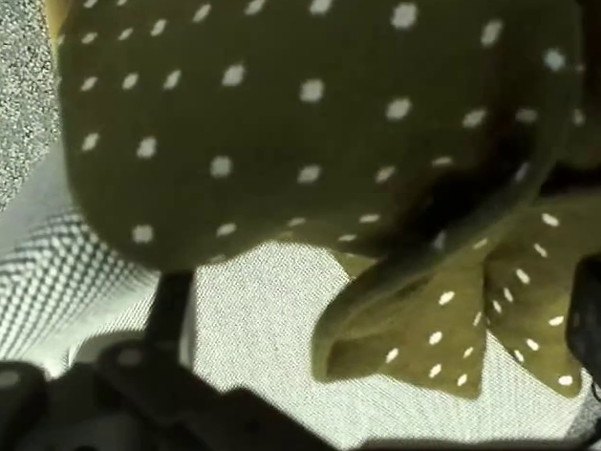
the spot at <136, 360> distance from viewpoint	113 mm
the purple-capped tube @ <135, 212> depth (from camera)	Can't see any purple-capped tube
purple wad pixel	Not in this picture
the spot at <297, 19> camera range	123 mm
